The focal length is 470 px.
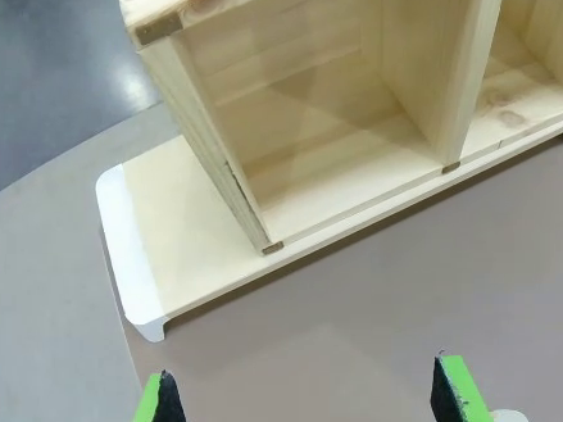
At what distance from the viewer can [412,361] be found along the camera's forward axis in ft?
1.38

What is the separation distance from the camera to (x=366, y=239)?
19.04 inches

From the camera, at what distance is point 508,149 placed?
1.455 ft

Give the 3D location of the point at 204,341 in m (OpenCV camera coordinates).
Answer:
(-0.082, 0.135, 0.469)

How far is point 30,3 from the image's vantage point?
225.5cm

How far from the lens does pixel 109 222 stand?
19.38 inches

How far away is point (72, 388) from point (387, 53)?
1344mm

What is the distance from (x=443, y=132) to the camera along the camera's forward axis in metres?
0.40

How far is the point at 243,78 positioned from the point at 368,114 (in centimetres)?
14.0

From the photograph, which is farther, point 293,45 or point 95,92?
point 95,92

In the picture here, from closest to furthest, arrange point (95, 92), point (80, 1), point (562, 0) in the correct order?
point (562, 0) → point (95, 92) → point (80, 1)

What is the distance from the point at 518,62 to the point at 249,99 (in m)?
0.31

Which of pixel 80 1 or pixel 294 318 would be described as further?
pixel 80 1

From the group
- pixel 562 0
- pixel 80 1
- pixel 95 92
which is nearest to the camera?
pixel 562 0

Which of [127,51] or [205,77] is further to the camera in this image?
[127,51]

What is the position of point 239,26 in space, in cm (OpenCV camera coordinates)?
(-4.4, -18.0, 42.9)

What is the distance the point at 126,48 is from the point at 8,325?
1.21m

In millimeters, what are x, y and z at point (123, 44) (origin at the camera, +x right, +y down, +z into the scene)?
(-695, -725, 1866)

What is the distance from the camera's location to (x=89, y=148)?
5.513 ft

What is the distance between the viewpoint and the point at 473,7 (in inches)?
10.41

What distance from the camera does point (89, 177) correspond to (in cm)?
162.0

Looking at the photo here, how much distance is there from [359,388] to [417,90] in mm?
291

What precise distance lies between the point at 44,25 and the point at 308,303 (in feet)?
7.68
